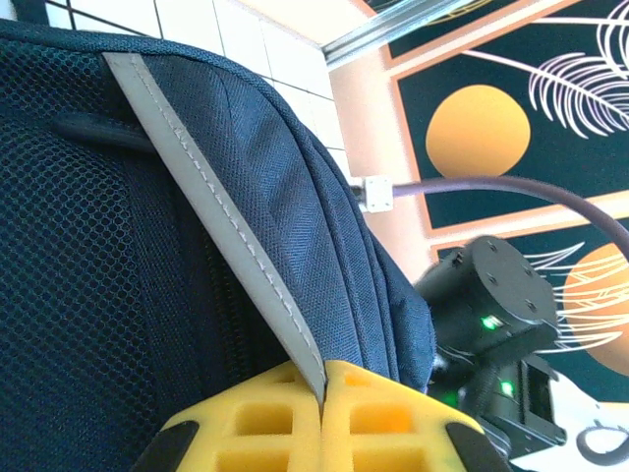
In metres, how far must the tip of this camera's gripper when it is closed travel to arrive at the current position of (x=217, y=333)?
0.031

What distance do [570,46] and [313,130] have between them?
0.439m

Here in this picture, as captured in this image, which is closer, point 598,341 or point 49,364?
point 49,364

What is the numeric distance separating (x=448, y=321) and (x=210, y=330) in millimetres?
158

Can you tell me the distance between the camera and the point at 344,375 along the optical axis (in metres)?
0.080

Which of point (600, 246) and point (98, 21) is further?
point (600, 246)

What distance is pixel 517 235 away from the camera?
70.4 cm

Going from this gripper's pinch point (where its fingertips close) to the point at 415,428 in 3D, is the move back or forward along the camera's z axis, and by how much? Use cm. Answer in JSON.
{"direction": "back", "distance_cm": 3.0}

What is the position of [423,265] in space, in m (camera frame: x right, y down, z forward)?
(0.228, 0.055, 0.802)

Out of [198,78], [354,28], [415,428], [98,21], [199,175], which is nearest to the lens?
[415,428]

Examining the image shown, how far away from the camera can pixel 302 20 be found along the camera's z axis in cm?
69.4

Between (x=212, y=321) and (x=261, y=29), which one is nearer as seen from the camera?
(x=212, y=321)

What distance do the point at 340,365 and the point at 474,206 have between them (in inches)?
28.40

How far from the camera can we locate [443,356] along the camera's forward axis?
239 mm

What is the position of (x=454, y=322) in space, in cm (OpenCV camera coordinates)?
(8.0, 4.7, 21.9)

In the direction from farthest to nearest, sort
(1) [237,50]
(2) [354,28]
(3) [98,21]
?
(2) [354,28] → (1) [237,50] → (3) [98,21]

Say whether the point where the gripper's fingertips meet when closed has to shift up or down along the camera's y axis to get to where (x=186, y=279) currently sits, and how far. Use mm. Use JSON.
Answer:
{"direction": "up", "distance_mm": 23}

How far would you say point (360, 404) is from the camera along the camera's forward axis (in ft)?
0.231

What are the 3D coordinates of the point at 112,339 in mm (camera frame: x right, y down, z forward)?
(-51, 26, 99)

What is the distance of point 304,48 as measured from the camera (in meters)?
0.708

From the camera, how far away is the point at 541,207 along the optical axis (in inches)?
26.73

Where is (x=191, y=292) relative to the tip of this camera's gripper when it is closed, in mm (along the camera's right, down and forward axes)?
(-35, -19, 13)

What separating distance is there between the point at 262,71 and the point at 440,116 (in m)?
0.360

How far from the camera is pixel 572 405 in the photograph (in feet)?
0.912

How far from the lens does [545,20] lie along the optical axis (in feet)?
2.091

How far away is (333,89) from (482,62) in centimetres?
30.3

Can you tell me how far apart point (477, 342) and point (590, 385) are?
631mm
